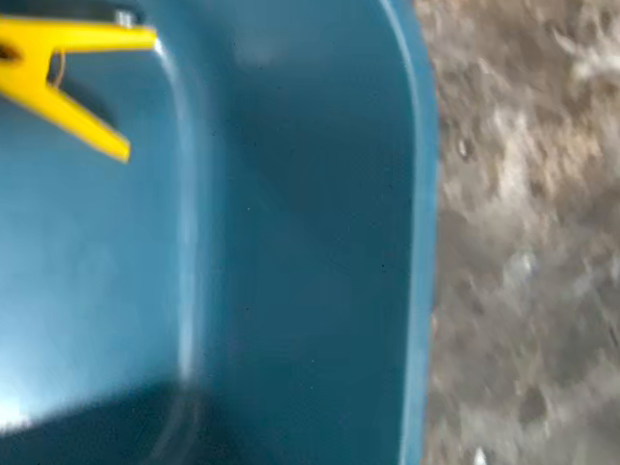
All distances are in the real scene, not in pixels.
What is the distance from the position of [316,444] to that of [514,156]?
0.474 ft

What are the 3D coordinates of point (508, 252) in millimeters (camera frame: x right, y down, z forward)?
(65, 5, 281)

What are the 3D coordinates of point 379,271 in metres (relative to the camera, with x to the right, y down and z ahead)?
(0.012, 0.007, 0.151)

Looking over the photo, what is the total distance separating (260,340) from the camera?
180 mm

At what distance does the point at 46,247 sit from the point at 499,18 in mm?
174

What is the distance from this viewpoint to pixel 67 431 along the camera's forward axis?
171mm

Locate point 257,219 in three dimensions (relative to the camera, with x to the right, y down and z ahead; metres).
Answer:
(-0.014, -0.003, 0.174)

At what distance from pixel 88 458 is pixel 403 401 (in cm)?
8.4

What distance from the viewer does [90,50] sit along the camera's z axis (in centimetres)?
15.3

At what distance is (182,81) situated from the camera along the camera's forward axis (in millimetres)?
170

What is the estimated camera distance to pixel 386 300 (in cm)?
15.1

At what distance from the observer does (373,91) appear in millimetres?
140

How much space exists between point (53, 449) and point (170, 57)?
103 mm

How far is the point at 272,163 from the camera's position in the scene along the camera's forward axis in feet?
0.543

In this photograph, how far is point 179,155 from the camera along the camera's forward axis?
0.577 feet

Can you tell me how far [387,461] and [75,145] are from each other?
95 mm

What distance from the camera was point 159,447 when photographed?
189mm

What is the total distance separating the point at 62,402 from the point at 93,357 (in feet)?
0.046
